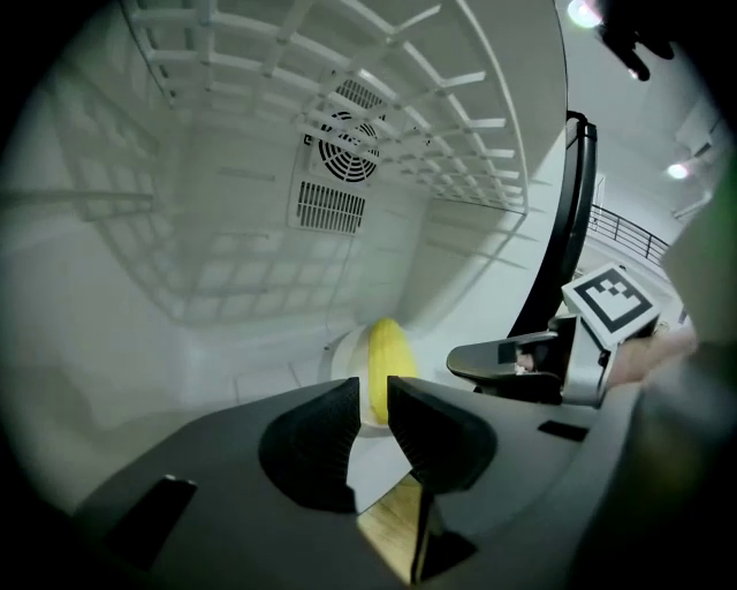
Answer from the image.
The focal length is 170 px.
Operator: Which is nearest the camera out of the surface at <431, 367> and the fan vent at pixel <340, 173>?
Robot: The fan vent at pixel <340, 173>
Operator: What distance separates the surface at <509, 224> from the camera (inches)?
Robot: 7.6 inches
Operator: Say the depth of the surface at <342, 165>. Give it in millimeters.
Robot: 163 millimeters
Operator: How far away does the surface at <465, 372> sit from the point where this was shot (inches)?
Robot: 5.4 inches
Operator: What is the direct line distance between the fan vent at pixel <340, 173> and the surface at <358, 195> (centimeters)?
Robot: 4.2 centimeters
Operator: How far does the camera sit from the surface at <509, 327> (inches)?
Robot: 8.3 inches
